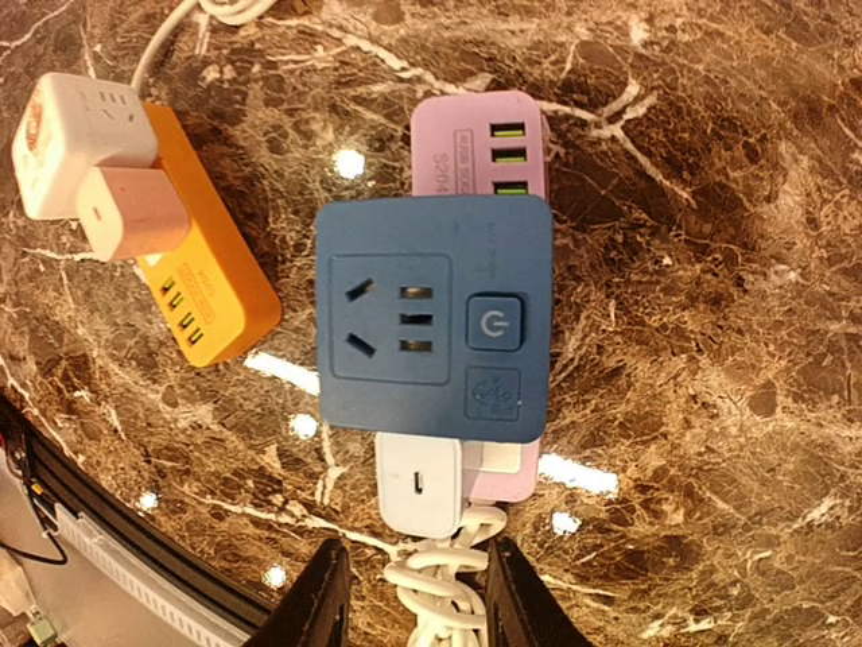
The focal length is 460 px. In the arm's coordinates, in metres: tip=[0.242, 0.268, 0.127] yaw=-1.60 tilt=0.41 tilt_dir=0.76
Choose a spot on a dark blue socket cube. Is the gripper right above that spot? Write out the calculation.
Dark blue socket cube: at (435, 283)
Going straight down, the gripper lands at: (461, 477)
Error right in the image ≈ -0.004 m
Error up in the image ≈ 0.059 m
Image right, in the arm's axes = (cos(yaw), sin(yaw)) = (cos(-1.60), sin(-1.60)) = (-0.029, -1.000)
Image up, in the arm's axes = (-sin(yaw), cos(yaw)) = (1.000, -0.029)
Move = error right × image right + error up × image up = -0.004 × (-0.029, -1.000) + 0.059 × (1.000, -0.029) = (0.059, 0.002) m
Goal = tip + move = (0.242, 0.268) + (0.059, 0.002) = (0.301, 0.270) m
Length of the move = √(0.059² + 0.002²) = 0.059 m
Lined up (within 0.02 m)? 0.059 ≥ 0.02, so no
